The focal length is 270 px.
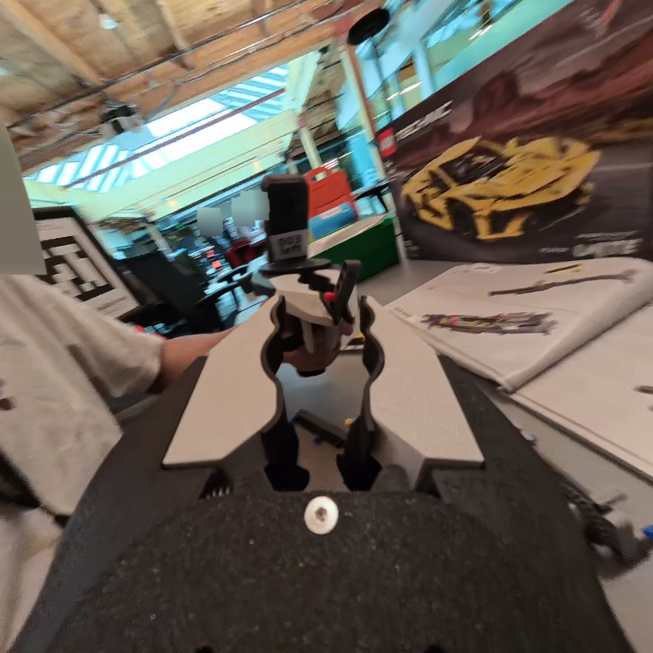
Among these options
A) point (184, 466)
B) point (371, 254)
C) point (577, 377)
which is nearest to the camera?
point (184, 466)

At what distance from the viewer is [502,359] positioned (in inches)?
9.89

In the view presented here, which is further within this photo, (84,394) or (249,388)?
(84,394)

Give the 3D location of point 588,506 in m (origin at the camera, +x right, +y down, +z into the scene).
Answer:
(0.127, 0.088, 0.133)

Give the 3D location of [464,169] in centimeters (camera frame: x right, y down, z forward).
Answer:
(20.8, -23.5, 41.1)

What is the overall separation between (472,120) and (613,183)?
0.606 feet

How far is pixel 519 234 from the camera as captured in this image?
0.391 meters

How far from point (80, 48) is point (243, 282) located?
4.620m

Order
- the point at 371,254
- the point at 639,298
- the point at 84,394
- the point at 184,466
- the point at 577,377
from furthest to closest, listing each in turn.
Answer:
the point at 371,254
the point at 84,394
the point at 639,298
the point at 577,377
the point at 184,466

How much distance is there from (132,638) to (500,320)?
351 millimetres

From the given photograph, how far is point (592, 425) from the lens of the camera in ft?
0.603

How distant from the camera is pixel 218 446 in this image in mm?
65

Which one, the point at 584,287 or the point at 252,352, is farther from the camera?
the point at 584,287

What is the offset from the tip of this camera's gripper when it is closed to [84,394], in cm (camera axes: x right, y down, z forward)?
(-28.1, 9.4, 16.7)

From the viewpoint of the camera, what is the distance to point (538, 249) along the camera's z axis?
1.247 feet

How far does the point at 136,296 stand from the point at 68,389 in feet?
1.929

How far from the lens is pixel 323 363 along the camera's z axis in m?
0.282

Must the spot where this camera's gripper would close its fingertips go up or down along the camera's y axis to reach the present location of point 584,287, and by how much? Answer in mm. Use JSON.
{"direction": "up", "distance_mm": 23}

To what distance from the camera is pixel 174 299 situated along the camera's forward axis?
52.59 inches

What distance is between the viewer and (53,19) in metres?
2.818

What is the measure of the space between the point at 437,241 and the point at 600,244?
0.244m

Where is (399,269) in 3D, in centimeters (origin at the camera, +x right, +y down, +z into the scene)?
(16.1, -12.5, 60.0)

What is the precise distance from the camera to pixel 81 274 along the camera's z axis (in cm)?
67.7

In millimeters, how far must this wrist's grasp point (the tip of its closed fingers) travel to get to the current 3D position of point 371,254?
493

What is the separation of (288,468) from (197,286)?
1.610 metres

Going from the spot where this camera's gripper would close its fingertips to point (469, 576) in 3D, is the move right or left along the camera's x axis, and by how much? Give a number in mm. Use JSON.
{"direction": "right", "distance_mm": 23}

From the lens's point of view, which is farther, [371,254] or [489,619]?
[371,254]
